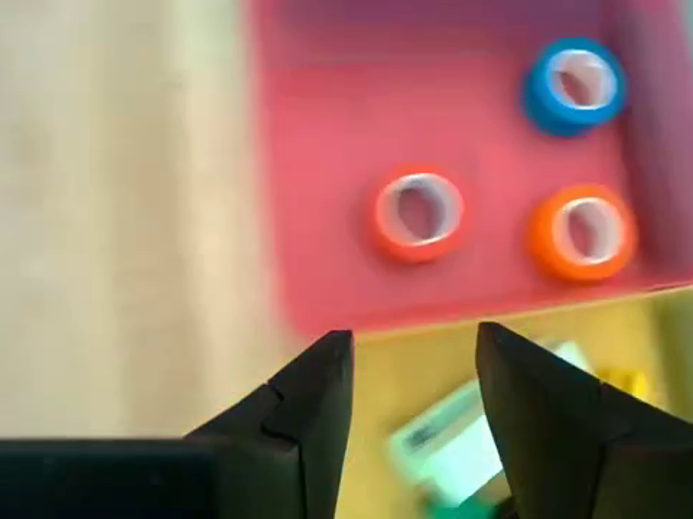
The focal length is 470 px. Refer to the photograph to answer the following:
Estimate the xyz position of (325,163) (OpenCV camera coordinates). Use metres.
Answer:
(-0.013, -0.061, 0.299)

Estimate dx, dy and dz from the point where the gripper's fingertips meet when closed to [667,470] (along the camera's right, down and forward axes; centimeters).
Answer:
(1.7, 0.3, -6.3)

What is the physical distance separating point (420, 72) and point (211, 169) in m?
0.154

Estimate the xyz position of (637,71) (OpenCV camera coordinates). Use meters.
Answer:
(0.192, -0.124, 0.295)

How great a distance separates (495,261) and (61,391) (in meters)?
0.270

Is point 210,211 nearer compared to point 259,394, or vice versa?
point 259,394

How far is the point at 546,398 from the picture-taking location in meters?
0.069

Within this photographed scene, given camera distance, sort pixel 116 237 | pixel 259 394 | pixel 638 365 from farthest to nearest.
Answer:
pixel 638 365
pixel 116 237
pixel 259 394

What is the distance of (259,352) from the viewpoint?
27.9cm

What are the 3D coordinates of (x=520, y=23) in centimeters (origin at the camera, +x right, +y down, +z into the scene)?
(12.3, -16.6, 32.1)

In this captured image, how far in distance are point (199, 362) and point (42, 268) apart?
0.337 ft

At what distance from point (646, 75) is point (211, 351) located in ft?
1.060

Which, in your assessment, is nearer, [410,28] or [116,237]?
[116,237]

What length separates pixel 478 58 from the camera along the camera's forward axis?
0.321 metres

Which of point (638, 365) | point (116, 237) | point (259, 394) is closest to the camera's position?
point (259, 394)

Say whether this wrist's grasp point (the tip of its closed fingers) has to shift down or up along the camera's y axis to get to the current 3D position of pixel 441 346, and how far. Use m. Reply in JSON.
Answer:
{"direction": "down", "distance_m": 0.036}

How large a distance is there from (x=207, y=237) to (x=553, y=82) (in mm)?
242

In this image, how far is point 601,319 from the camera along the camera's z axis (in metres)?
0.306

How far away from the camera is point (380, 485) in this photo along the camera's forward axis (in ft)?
0.913

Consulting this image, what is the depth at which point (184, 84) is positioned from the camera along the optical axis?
0.293m

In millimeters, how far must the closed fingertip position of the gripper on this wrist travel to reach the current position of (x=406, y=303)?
185

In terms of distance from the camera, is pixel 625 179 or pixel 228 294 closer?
pixel 228 294

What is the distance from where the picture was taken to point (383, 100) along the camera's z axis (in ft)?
1.013

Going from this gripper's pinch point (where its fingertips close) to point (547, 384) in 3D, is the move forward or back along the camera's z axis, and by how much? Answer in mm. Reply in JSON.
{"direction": "back", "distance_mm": 37}

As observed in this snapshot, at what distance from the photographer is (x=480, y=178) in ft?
1.018

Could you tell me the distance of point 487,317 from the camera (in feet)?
0.754

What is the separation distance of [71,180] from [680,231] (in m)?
0.368
